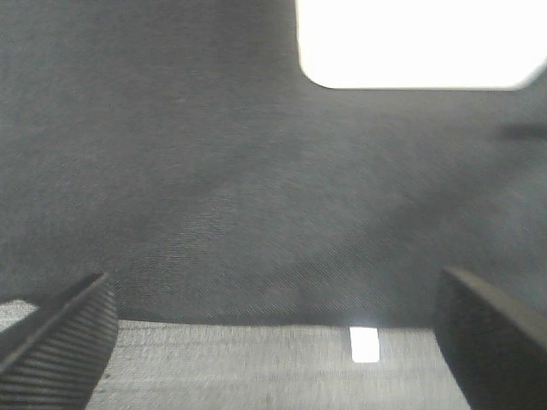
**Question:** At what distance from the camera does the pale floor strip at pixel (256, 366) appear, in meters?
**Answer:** approximately 0.311 m

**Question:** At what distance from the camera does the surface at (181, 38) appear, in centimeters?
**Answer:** approximately 43.8 cm

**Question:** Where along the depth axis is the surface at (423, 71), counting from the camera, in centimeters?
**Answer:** approximately 37.6 cm

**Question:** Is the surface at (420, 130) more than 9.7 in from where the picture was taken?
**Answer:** yes

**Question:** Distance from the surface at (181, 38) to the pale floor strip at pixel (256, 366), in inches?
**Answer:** approximately 12.6 in

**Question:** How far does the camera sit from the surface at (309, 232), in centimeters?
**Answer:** approximately 35.0 cm

